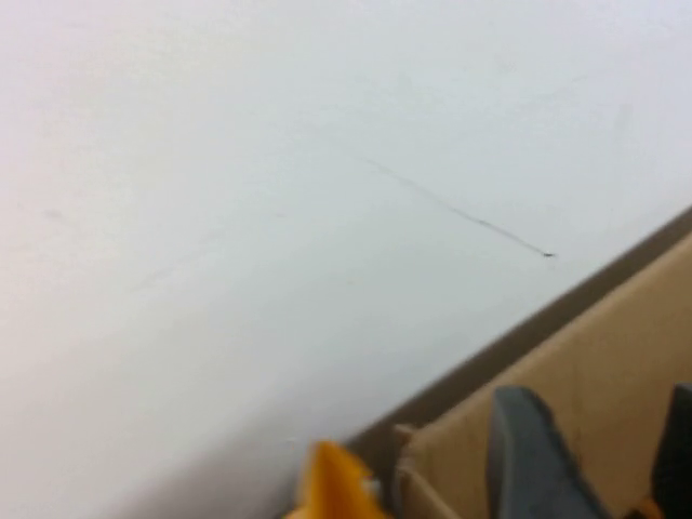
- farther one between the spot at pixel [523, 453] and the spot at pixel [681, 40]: The spot at pixel [681, 40]
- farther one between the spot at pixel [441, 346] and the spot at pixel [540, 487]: The spot at pixel [441, 346]
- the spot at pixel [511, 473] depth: 8.5 centimeters
